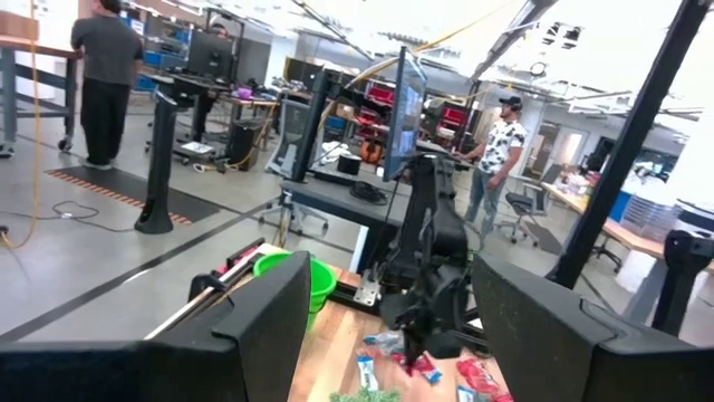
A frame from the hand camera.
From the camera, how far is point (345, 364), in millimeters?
The depth is 716mm.
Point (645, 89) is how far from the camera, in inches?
That's 27.0in.
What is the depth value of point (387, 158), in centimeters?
Approximately 120.6cm.
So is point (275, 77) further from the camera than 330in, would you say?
Nope.
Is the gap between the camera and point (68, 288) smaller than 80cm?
Nope.
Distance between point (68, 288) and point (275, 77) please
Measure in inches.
About 152.9in.
